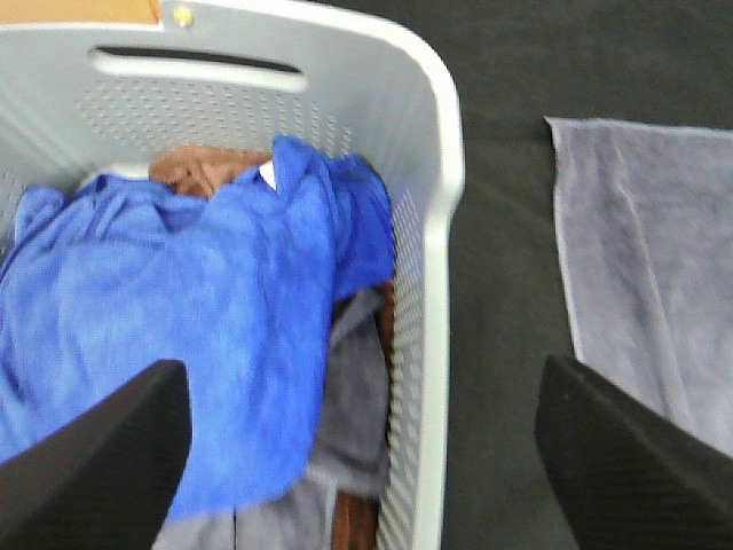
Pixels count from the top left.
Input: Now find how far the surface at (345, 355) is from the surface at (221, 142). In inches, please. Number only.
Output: 7.0
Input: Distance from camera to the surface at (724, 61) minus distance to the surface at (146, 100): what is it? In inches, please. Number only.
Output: 5.6
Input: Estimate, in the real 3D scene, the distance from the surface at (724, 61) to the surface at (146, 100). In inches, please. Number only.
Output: 18.7
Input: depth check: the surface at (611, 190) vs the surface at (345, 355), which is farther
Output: surface at (611, 190)
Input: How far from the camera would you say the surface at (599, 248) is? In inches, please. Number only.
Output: 17.8
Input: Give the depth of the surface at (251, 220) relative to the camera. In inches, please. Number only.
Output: 14.3
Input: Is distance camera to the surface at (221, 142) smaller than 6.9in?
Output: Nope
